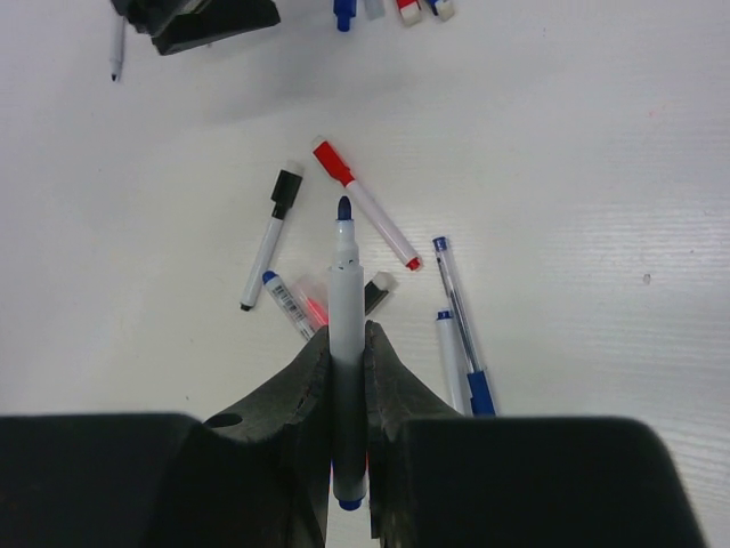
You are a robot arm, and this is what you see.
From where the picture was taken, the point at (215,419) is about 7.4 centimetres away.
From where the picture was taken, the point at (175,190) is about 35.5 centimetres away.
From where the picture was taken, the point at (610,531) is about 2.9 centimetres away.
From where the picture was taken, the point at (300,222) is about 31.6 centimetres away.
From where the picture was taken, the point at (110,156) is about 38.1 centimetres away.
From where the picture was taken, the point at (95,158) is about 38.7 centimetres away.
